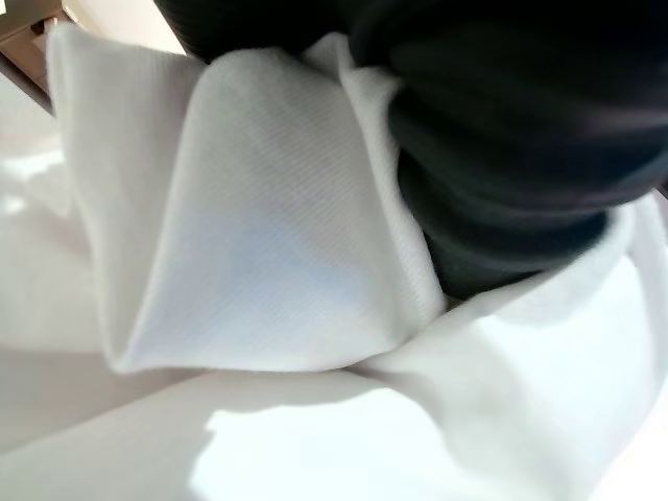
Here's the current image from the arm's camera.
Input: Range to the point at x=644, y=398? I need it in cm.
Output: 7.9 cm.
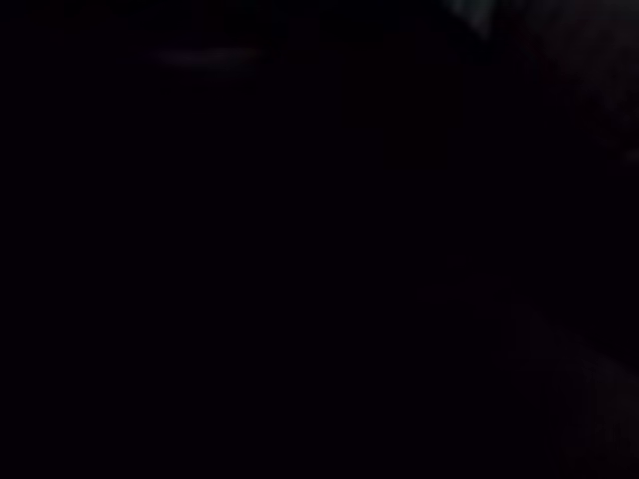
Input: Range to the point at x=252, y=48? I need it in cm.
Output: 4.9 cm.
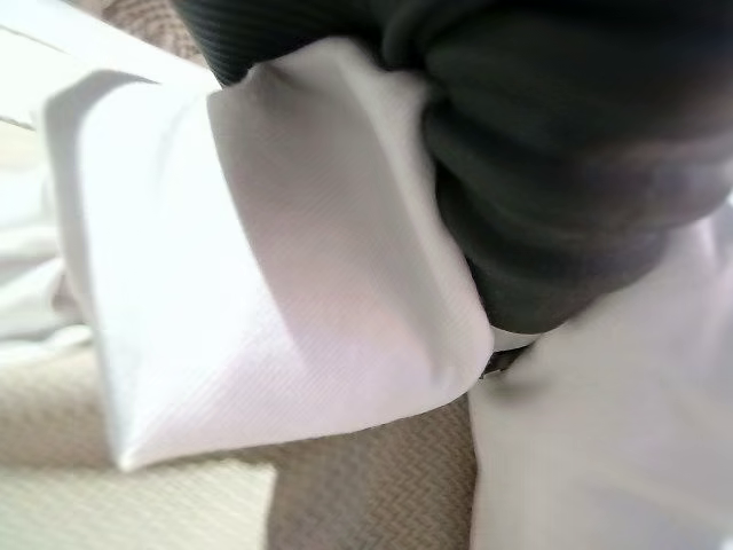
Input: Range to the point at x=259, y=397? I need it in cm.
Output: 6.5 cm.
